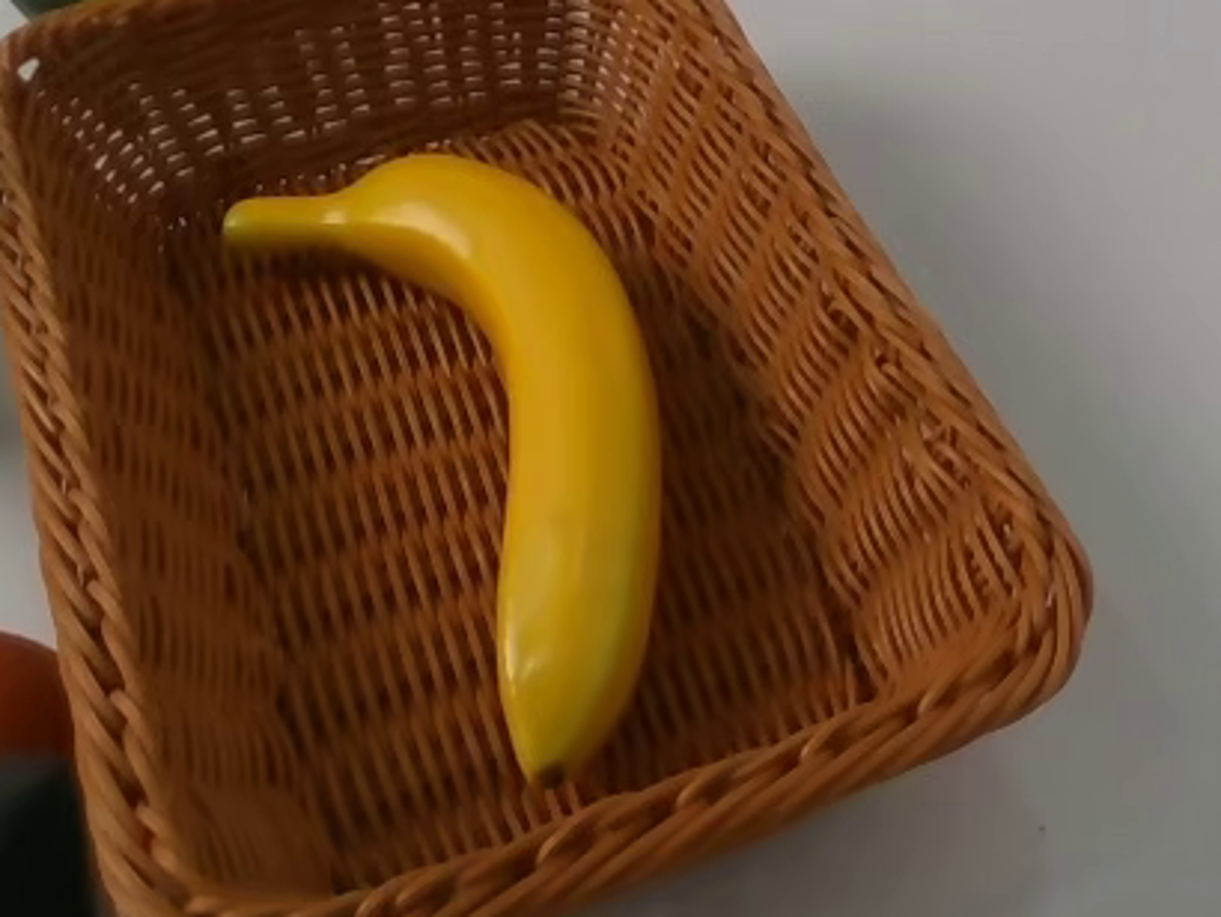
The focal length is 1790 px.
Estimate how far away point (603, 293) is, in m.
0.453
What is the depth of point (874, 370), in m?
0.425
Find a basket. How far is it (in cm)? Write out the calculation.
Pixel: (927, 483)
Edges: (36, 531), (937, 327)
Apparent size = √((937 − 36)² + (531 − 327)²) = 924 px
True size ≈ 20.5 cm
Depth = focal length × true size / apparent size = 1790 × 20.5 / 924 = 39.7 cm
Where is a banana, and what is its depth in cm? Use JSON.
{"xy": [543, 424], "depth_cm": 42.2}
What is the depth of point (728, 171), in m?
0.487
